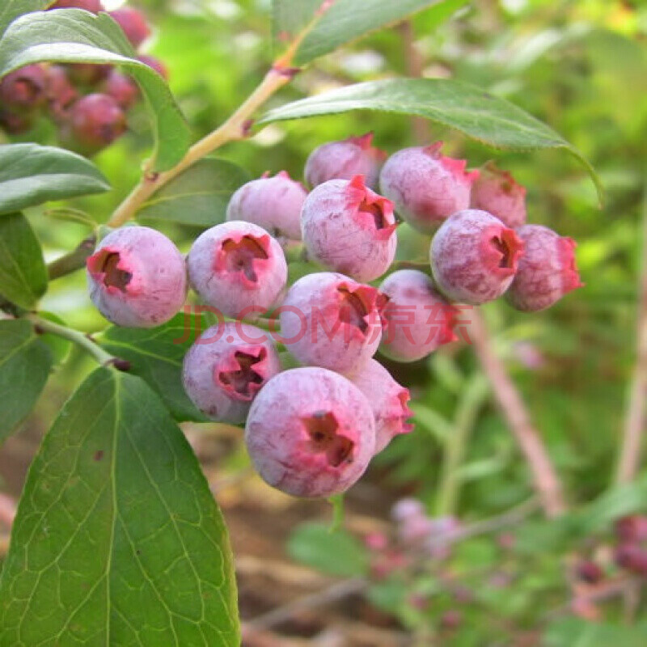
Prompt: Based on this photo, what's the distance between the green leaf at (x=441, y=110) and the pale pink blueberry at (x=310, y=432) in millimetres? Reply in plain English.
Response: It comes to 49 millimeters.

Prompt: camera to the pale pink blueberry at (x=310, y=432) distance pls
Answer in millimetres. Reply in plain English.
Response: Somewhere near 122 millimeters.

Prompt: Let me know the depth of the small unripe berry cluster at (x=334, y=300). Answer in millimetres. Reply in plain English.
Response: Approximately 126 millimeters.

